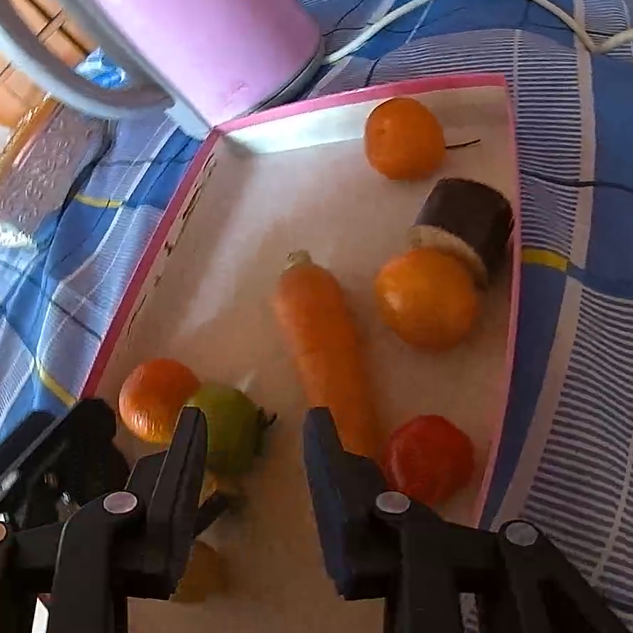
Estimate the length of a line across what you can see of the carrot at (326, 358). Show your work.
Actual span ≈ 2.4 cm
Edge pixels: (298, 369), (360, 346)
Span in pixels = √((360 − 298)² + (369 − 346)²) = 66 px
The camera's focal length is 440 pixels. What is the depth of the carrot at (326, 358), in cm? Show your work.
Distance from the camera = focal length × actual span ÷ span in pixels = 440 × 2.4 ÷ 66 = 16.0 cm
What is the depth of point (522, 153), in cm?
17.1
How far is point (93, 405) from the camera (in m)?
0.146
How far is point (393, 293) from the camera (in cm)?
14.7
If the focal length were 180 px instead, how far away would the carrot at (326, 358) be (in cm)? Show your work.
Distance from the camera = focal length × actual span ÷ span in pixels = 180 × 2.4 ÷ 66 = 6.5 cm
